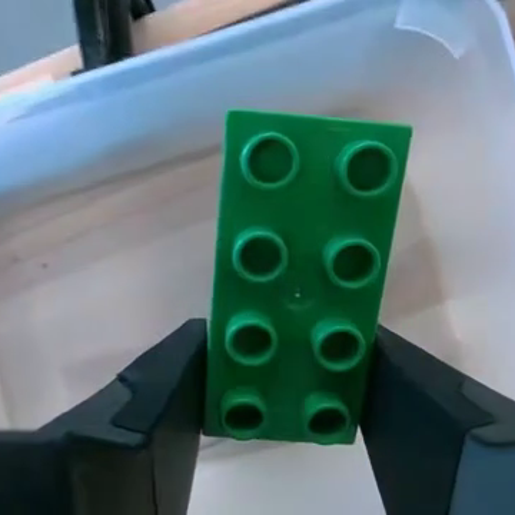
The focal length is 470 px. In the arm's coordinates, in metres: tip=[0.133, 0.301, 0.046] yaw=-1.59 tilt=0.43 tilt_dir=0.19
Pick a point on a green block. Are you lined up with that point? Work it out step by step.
Green block: pixel (314, 169)
Spot straight below the gripper: (281, 342)
Error right in the picture ≈ 0.006 m
Error up in the picture ≈ 0.033 m
Picture right, in the arm's axes = (cos(yaw), sin(yaw)) = (cos(-1.59), sin(-1.59)) = (-0.019, -1.000)
Picture up, in the arm's axes = (-sin(yaw), cos(yaw)) = (1.000, -0.019)
Move = error right × picture right + error up × picture up = 0.006 × (-0.019, -1.000) + 0.033 × (1.000, -0.019) = (0.033, -0.007) m
Target = tip + move = (0.133, 0.301) + (0.033, -0.007) = (0.166, 0.294) m
Length of the move = √(0.033² + (-0.007)²) = 0.034 m
Lined up (within 0.02 m)? 0.034 ≥ 0.02, so no
